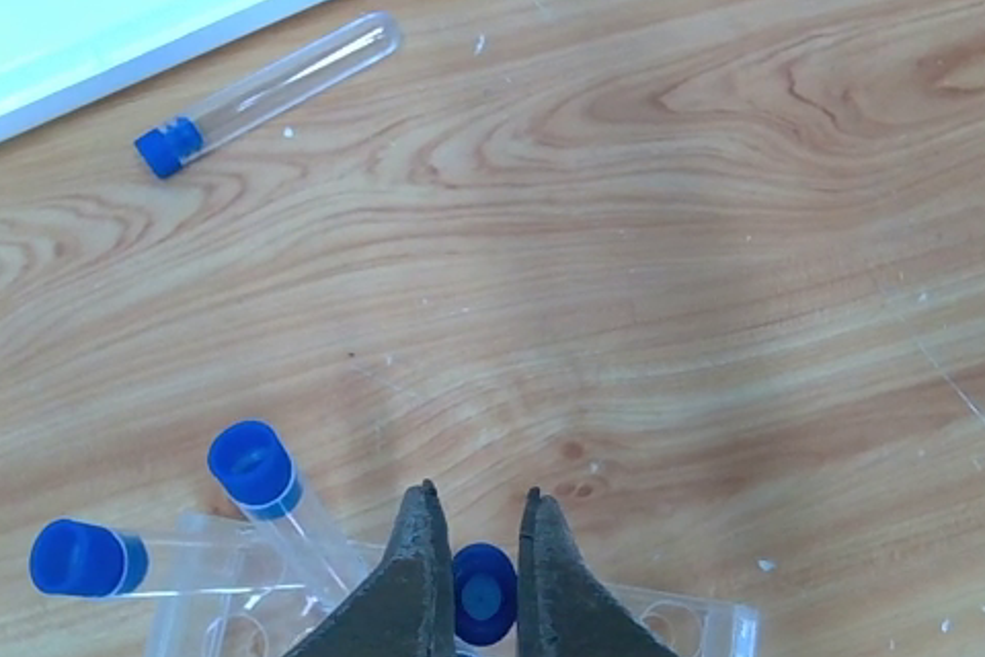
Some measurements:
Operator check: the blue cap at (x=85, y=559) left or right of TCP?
left
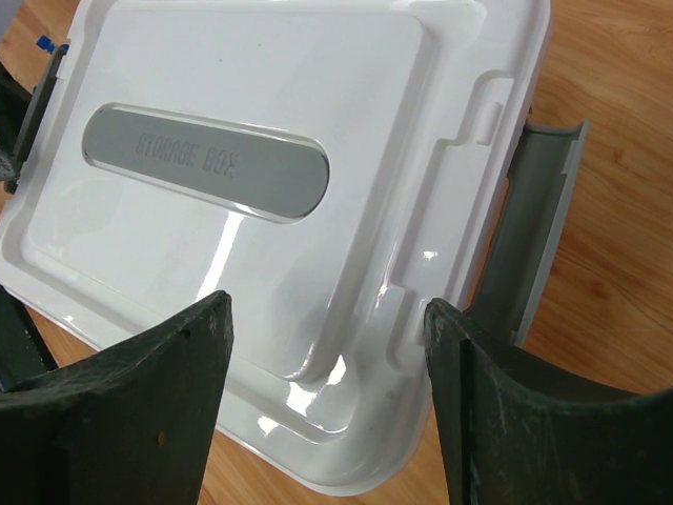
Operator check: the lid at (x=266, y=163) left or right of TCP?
left
